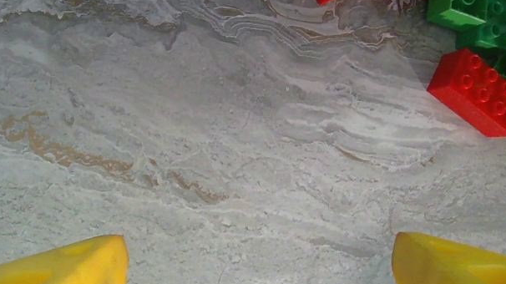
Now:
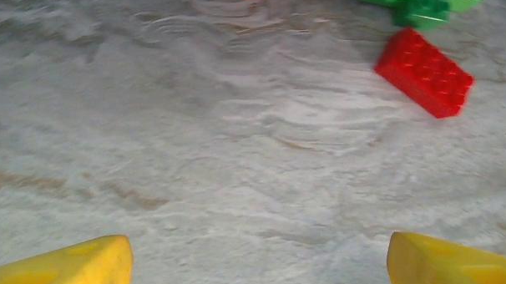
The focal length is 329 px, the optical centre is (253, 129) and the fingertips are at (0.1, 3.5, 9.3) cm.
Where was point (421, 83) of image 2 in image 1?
[477, 104]
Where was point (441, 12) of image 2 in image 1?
out of view
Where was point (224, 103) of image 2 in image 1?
[290, 106]
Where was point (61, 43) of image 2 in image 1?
[143, 26]
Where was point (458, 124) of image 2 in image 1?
out of view
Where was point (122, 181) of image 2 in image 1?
[186, 172]
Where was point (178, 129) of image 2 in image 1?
[244, 127]
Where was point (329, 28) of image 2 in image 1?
[395, 45]
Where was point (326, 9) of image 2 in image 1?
[395, 25]
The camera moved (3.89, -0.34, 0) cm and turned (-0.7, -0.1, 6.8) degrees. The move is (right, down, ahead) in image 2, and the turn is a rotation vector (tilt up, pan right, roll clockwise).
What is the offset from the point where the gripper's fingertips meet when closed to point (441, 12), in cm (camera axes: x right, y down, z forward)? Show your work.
In image 1: out of view, so can't triangulate
Depth by eye ≈ 22.3 cm
Right of the camera ≈ 12.9 cm
Down from the camera ≈ -8.0 cm
Offset = (right, down, depth) - fingertips = (12.9, -8.0, 22.3) - (0.1, 3.5, 9.3) = (12.8, -11.5, 13.0) cm
Would closing now pinch that exact spot? no
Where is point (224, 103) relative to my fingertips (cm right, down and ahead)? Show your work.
In image 1: (290, 106)
Lens distortion: small
Without the rotation = (290, 106) rotated by (0.7, 0.1, -6.8) degrees = (287, 98)
Shift in x = 287 - 224 = 63 px
Pixels from centre = 287 - 253 = 34 px
Depth = (focal length · move right - pixels from centre · move ahead) / shift = (329 · 3.89 - 34 · 0) / 63 = (1279.81 - 0) / 63 = 1279.81 / 63 = 20.3 cm
Right of the camera = (x - centre x) · depth / focal length = (224 - 253) · 20.3 / 329 = -1.8 cm
Down from the camera = (y - centre y) · depth / focal length = (103 - 129) · 20.3 / 329 = -1.6 cm
Offset = (right, down, depth) - fingertips = (-1.8, -1.6, 20.3) - (0.1, 3.5, 9.3) = (-1.9, -5.1, 11.0) cm
Would closing now pinch that exact spot? no
